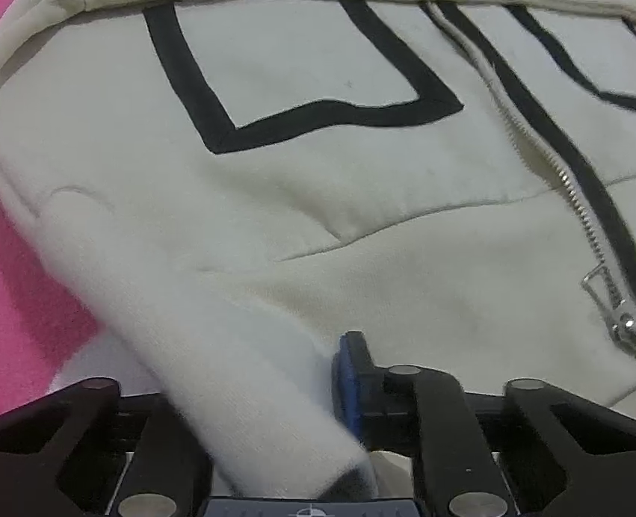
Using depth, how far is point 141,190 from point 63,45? The distance is about 104 millimeters.
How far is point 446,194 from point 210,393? Straight line: 135 millimeters.
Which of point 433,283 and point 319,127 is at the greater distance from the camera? The more distant is point 319,127.
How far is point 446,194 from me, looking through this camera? About 199 millimeters.
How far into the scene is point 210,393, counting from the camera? The depth is 89 millimeters.
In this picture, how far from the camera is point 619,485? I'd say 63 millimeters.
